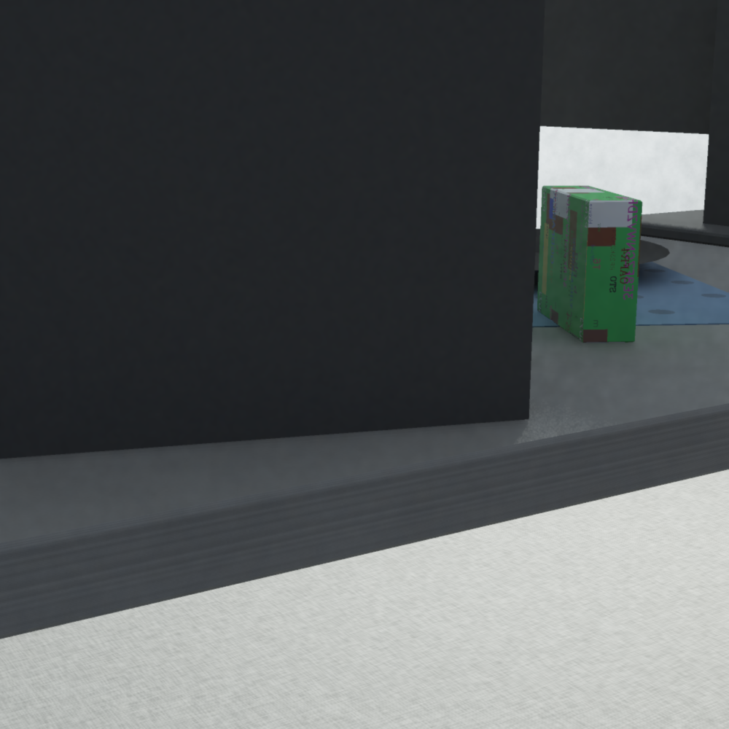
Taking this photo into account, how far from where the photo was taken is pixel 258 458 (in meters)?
0.446

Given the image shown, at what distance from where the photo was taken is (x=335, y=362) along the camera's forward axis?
0.469m

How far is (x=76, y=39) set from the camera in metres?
0.419

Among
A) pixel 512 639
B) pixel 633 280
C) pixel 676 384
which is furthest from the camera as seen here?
pixel 512 639

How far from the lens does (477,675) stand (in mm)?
1807

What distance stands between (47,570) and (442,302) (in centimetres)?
18.1

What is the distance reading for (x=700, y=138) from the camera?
3.437m

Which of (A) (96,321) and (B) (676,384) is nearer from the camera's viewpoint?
(A) (96,321)

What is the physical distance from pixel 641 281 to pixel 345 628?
4.005 ft

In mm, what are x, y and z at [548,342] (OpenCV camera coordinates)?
(94, -11, 647)

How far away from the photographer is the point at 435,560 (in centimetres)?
223.6

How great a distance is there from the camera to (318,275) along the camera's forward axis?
1.510 feet

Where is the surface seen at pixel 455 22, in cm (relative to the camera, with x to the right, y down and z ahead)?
(3.2, -12.2, 45.5)

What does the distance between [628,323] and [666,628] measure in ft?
4.701

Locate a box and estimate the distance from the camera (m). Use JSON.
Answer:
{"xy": [590, 262], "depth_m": 0.634}

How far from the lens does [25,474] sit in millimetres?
425

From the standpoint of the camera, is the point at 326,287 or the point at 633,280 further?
the point at 633,280

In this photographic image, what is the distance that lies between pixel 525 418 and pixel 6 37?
0.235 m
